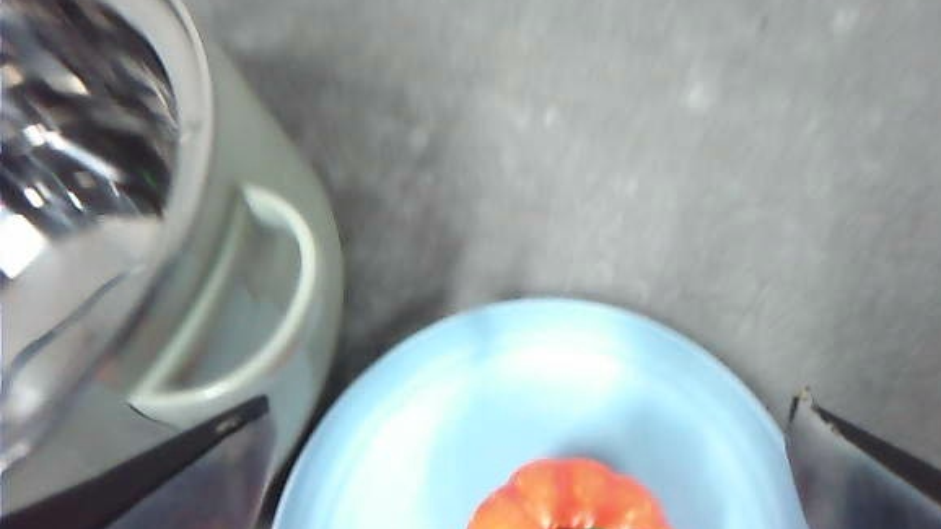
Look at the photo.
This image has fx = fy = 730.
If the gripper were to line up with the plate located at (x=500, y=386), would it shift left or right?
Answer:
left
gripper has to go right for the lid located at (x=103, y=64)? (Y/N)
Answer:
N.
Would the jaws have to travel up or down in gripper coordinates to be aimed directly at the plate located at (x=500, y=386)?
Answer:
Down.
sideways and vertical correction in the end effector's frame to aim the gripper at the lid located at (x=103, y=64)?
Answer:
16.6 centimeters left, 4.5 centimeters up.
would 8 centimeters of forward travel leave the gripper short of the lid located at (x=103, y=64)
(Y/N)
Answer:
Y.
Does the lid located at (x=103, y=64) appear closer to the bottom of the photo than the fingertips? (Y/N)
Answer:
N.
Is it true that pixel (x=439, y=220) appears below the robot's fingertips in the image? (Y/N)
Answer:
N.
